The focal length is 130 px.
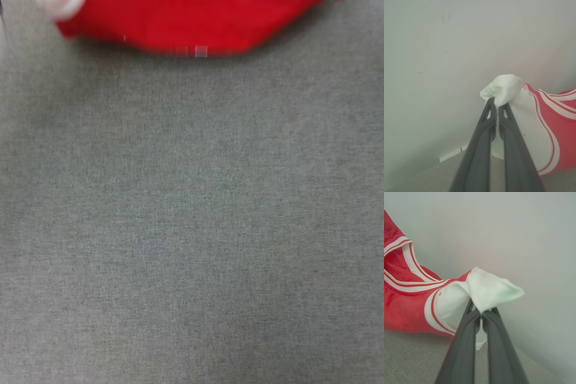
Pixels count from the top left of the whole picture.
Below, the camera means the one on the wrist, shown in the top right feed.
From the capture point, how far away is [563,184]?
0.20 meters

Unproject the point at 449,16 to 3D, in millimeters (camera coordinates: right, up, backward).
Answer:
(-66, 170, -284)

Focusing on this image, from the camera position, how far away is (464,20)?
291 millimetres

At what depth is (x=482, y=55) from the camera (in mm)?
344

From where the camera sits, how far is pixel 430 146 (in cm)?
50.8

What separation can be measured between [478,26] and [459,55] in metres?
0.08

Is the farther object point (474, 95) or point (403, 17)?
point (474, 95)

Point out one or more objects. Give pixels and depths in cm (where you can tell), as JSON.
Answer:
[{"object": "bunched white sleeve", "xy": [504, 88]}, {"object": "striped neckline", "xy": [573, 106]}, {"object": "pale wall", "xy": [413, 53], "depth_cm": 31.9}, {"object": "baseboard strip", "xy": [453, 153]}]

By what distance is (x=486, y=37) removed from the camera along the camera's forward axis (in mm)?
319

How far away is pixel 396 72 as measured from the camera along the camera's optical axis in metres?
0.34

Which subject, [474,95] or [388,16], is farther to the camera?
[474,95]

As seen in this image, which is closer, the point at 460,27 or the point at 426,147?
the point at 460,27

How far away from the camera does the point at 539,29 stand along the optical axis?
32.3 cm

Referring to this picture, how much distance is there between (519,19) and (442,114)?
353 mm

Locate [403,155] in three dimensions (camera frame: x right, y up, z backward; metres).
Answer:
(-0.264, -0.206, -0.497)

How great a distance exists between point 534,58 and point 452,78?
0.809 feet

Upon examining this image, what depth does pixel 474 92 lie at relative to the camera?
40.6cm

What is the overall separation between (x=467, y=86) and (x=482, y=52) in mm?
106
